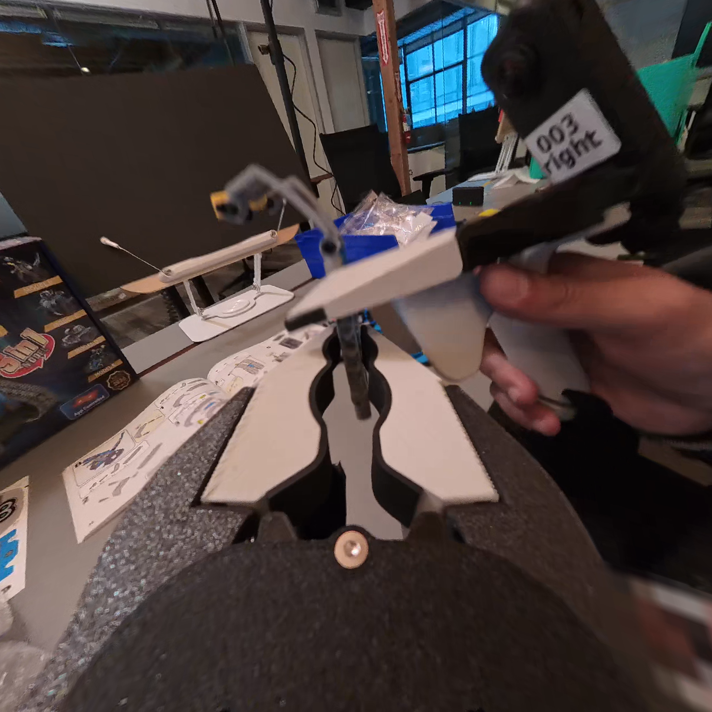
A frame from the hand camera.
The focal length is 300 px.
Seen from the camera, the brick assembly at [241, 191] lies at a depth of 10.4 cm.
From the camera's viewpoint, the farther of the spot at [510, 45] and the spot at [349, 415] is the spot at [349, 415].
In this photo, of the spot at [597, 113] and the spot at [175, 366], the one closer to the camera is the spot at [597, 113].
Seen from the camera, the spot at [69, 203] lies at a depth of 42.1 cm.
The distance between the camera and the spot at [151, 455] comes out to 32.0 cm.
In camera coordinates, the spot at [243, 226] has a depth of 53.6 cm.
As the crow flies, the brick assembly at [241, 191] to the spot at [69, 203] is 50.8 cm.
